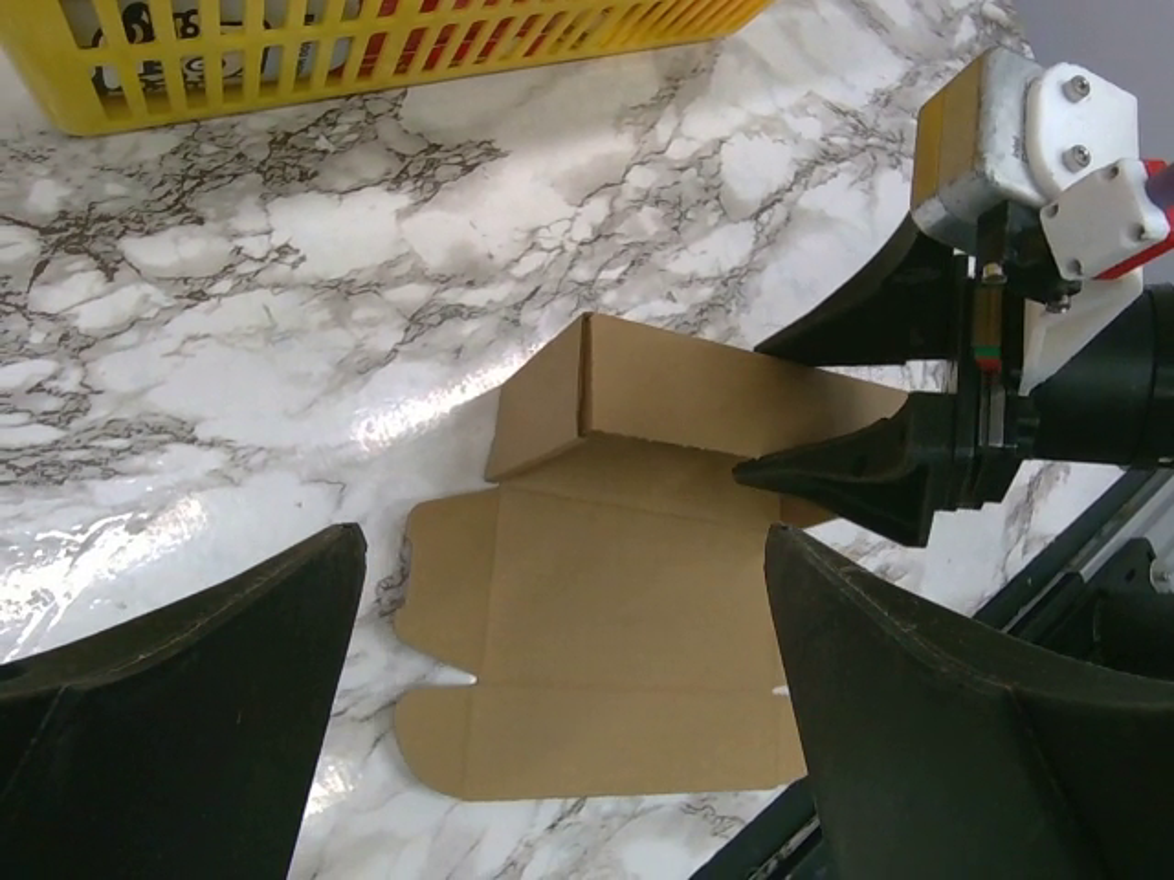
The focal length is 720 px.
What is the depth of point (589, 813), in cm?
34.0
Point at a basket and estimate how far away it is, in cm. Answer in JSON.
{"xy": [107, 65], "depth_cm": 24.3}
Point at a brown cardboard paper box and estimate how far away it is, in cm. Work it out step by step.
Pixel: (593, 585)
Opposite edges: (568, 795), (688, 337)
Span in the image = √((688 − 568)² + (795 − 337)²) = 473 px
Actual span ≈ 21.9 cm
Depth = focal length × actual span / span in the image = 720 × 21.9 / 473 = 33.3 cm
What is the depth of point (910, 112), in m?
0.54
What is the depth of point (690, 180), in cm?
43.0
